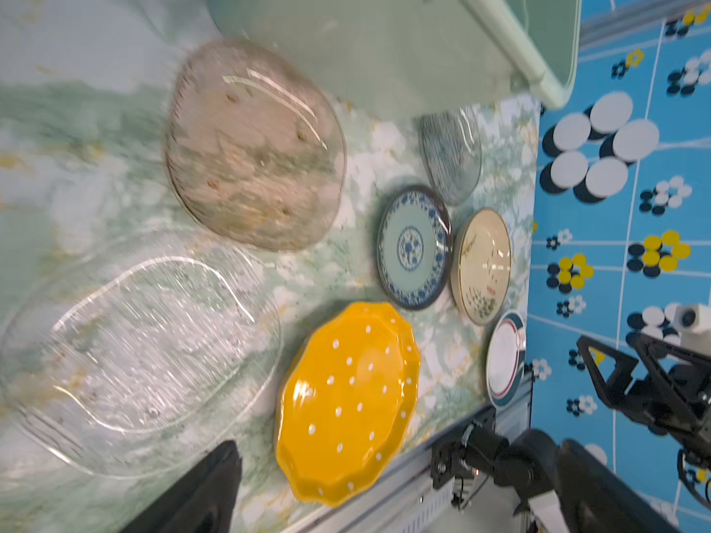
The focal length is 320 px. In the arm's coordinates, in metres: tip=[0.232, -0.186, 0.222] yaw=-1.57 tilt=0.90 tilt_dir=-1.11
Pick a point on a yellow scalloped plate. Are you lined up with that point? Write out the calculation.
Yellow scalloped plate: pixel (348, 396)
Spot straight below the gripper: (170, 324)
Offset right in the picture ~ 0.157 m
Offset up in the picture ~ -0.106 m
Picture right, in the arm's axes = (cos(yaw), sin(yaw)) = (cos(-1.57), sin(-1.57)) = (0.001, -1.000)
Picture up, in the arm's axes = (-sin(yaw), cos(yaw)) = (1.000, 0.001)
Move = offset right * picture right + offset up * picture up = 0.157 * (0.001, -1.000) + (-0.106) * (1.000, 0.001) = (-0.106, -0.157) m
Target = tip + move = (0.232, -0.186) + (-0.106, -0.157) = (0.126, -0.343) m
Length of the move = sqrt((-0.106)**2 + (-0.157)**2) = 0.189 m
Lined up (within 0.02 m)? 0.189 >= 0.02, so no
